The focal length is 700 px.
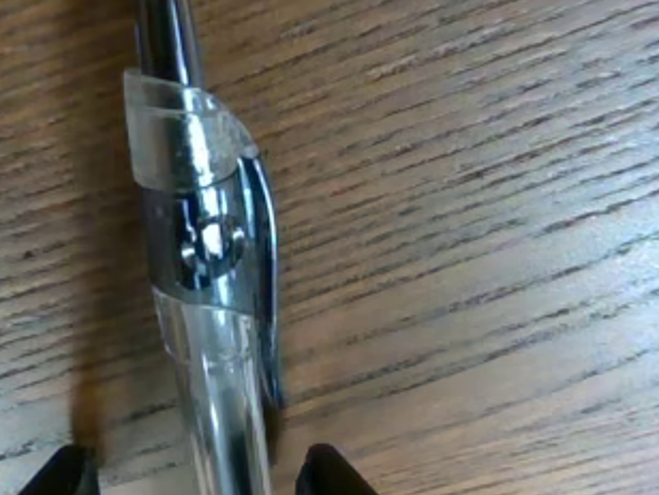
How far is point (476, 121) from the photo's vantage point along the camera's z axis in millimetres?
85

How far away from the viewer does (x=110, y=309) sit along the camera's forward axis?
8.5 centimetres

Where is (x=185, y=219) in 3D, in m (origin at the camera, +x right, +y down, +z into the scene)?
(-0.015, -0.003, 0.073)

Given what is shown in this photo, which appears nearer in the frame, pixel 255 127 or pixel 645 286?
pixel 255 127

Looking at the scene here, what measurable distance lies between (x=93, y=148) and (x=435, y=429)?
0.213ft

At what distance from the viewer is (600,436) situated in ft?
0.376

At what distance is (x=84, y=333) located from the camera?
0.283 ft

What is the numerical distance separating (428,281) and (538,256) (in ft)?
0.048

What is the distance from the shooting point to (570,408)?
0.111 meters

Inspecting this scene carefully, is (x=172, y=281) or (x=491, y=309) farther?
(x=491, y=309)

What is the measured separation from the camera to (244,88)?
76 mm

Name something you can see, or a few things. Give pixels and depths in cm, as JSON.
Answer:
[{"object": "pen", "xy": [206, 279], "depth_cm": 7.6}]

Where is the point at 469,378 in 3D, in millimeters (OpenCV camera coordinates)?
(19, 18, 104)

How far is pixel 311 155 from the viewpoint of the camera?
0.269 ft

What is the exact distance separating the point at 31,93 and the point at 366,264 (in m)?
0.046

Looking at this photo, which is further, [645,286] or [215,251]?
[645,286]

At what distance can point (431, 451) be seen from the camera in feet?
0.358
